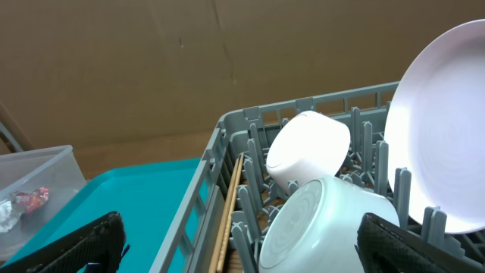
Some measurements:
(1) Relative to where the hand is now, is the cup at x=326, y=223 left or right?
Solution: Going by the photo, right.
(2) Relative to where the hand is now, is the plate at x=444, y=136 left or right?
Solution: Going by the photo, right.
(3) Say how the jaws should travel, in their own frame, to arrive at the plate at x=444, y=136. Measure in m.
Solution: You'd move 0.213 meters to the right, 0.036 meters down and 0.162 meters forward.
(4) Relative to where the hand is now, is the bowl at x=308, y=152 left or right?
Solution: Going by the photo, right.
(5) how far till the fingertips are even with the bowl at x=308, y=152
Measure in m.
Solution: 0.177 meters.
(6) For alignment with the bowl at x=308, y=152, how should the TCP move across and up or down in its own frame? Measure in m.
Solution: The sideways and vertical offset from the gripper's axis to the bowl at x=308, y=152 is 0.076 meters to the right and 0.063 meters down.
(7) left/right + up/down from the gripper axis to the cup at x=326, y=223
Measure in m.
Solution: The alignment correction needed for the cup at x=326, y=223 in the end effector's frame is 0.059 meters to the right and 0.054 meters down.
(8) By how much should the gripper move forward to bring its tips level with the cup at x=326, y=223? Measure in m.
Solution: 0.057 meters more.
